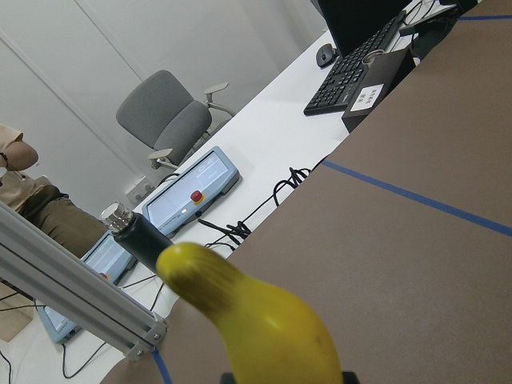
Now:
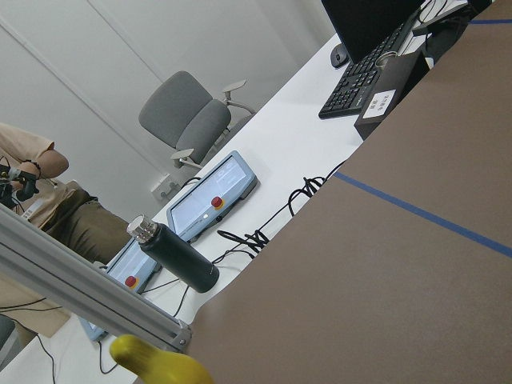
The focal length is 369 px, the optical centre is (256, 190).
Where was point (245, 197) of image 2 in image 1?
[226, 192]
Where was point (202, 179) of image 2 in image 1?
[181, 175]
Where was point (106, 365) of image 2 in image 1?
[70, 368]
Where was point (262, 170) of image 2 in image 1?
[245, 165]
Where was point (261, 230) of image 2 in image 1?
[243, 222]
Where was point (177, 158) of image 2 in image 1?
[154, 158]
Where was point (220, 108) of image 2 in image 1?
[201, 110]
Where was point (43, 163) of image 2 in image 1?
[10, 154]
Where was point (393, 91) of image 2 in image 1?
[381, 85]
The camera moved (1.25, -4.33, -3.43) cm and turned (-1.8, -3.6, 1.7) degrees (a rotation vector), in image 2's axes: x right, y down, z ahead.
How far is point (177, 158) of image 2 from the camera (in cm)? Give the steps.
Match in image 1: (154, 158)
Lens distortion: small
Without the rotation = (154, 158) rotated by (1.8, 3.6, -1.7) degrees = (177, 150)
Disparity in y = 150 - 158 = -8 px, too small to triangulate
Depth ~ 196.3 cm
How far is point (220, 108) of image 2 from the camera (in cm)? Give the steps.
Match in image 1: (201, 110)
Lens distortion: small
Without the rotation = (201, 110) rotated by (1.8, 3.6, -1.7) degrees = (222, 100)
Disparity in y = 100 - 108 = -8 px, too small to triangulate
Depth ~ 219.8 cm
